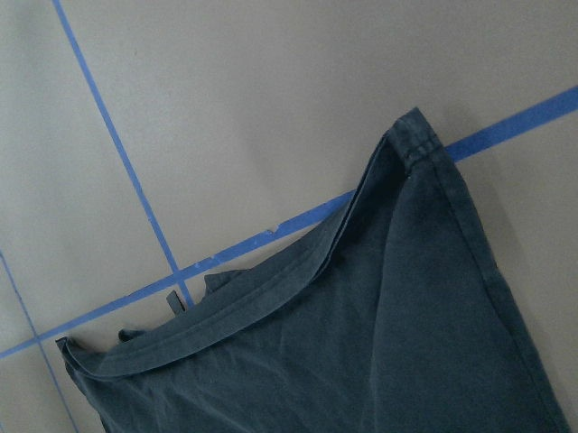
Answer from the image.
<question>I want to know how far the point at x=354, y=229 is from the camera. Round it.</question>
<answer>26 centimetres</answer>
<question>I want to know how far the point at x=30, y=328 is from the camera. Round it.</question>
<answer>63 centimetres</answer>
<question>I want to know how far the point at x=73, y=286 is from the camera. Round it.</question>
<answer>51 centimetres</answer>
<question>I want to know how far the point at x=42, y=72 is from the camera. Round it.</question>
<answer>44 centimetres</answer>
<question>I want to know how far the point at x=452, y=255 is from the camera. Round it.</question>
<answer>23 centimetres</answer>
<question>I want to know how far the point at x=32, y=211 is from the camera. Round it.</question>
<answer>53 centimetres</answer>
